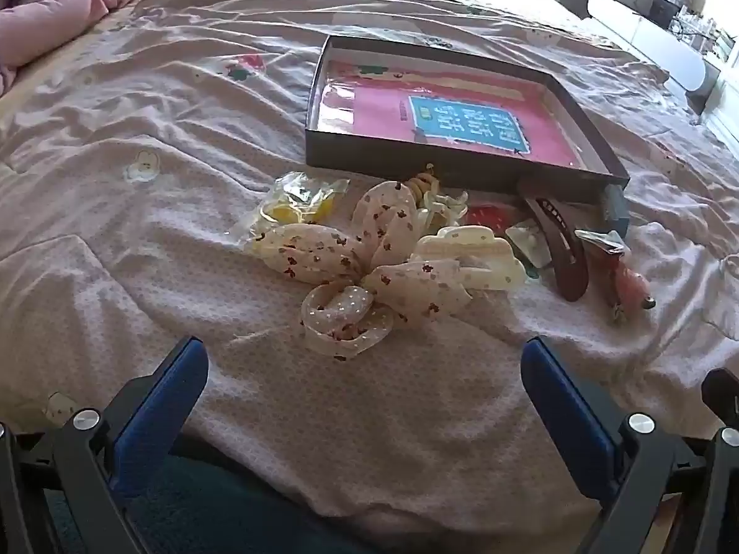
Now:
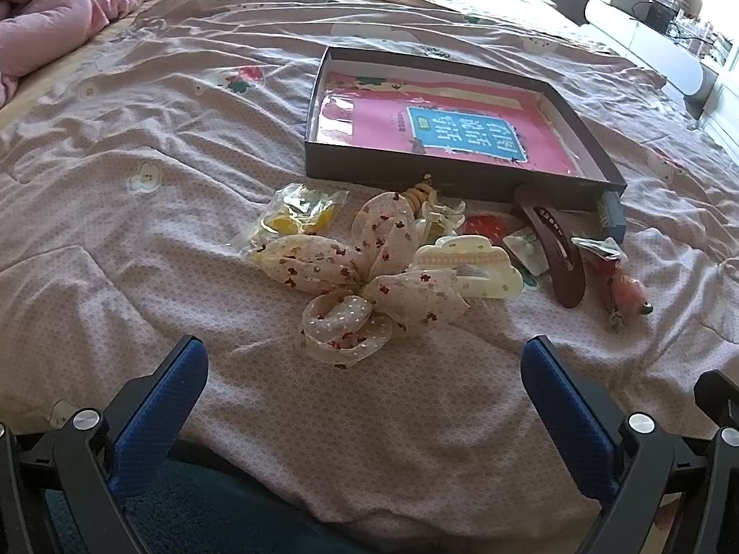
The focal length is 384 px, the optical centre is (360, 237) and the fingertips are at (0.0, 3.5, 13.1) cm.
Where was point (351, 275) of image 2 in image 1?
[352, 265]
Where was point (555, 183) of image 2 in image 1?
[558, 175]
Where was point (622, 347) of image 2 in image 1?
[624, 342]
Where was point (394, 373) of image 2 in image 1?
[395, 365]
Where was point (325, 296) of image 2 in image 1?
[325, 287]
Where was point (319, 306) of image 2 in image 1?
[319, 297]
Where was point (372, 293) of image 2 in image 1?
[373, 283]
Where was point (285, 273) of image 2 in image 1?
[284, 262]
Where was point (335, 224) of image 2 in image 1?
[336, 213]
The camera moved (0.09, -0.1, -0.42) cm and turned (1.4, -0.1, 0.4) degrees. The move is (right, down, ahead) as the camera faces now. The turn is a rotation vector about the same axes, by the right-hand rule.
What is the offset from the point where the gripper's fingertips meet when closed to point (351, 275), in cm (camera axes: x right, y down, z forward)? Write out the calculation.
Match in image 1: (352, 265)
Lens distortion: small
Without the rotation = (352, 265) rotated by (-1.4, 0.1, -0.4) degrees = (353, 275)
Parallax in x = 353 - 351 = 2 px, too small to triangulate
Estimated depth ≈ 21.0 cm
Right of the camera = (x - centre x) · depth / focal length = (351 - 360) · 21.0 / 384 = -0.5 cm
Down from the camera = (y - centre y) · depth / focal length = (275 - 237) · 21.0 / 384 = 2.1 cm
From the fingertips = (right, down, depth) - fingertips = (-0.5, 2.1, 21.0) - (0.0, 3.5, 13.1) = (-0.5, -1.4, 7.9) cm
Between the fingers? no
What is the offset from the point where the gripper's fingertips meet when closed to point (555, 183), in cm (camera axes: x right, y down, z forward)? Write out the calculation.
Match in image 1: (558, 175)
Lens distortion: too large to triangulate
Estimated depth ≈ 29.4 cm
Right of the camera ≈ 16.6 cm
Down from the camera ≈ -4.5 cm
From the fingertips = (right, down, depth) - fingertips = (16.6, -4.5, 29.4) - (0.0, 3.5, 13.1) = (16.6, -8.0, 16.3) cm
Between the fingers? no
